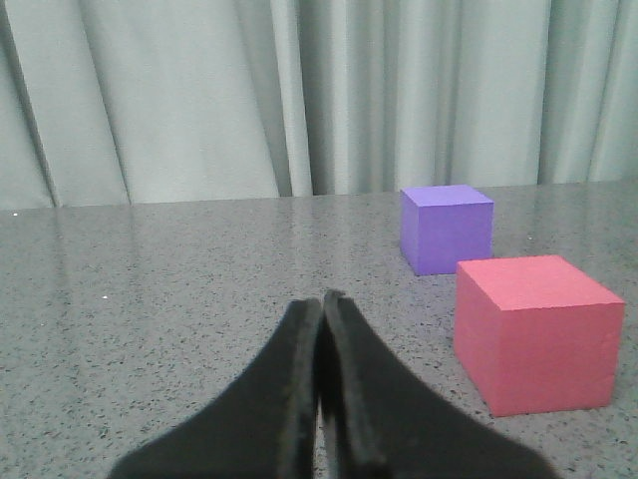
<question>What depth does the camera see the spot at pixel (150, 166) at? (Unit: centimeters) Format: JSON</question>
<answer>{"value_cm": 64.9}</answer>
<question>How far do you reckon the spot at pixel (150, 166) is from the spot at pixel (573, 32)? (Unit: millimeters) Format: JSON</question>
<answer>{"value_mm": 570}</answer>
